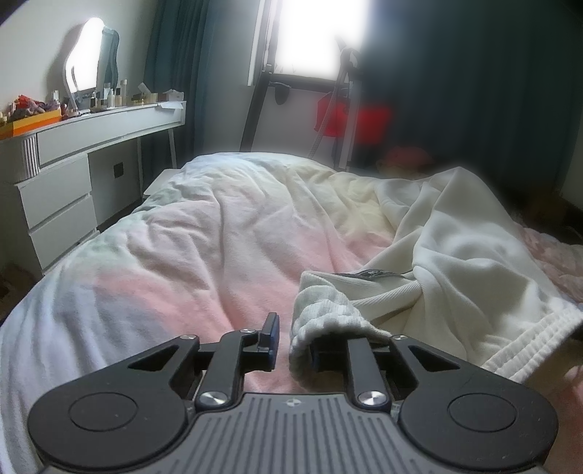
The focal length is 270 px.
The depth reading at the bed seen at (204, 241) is 31.7 cm.
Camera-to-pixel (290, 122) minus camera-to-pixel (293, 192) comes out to 112.5 cm.
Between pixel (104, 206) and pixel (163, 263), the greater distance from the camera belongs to pixel (104, 206).
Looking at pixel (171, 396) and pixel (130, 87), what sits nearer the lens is pixel (171, 396).
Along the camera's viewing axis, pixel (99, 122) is 81.8 cm out.
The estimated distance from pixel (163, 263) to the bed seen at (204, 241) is 6.4 cm.
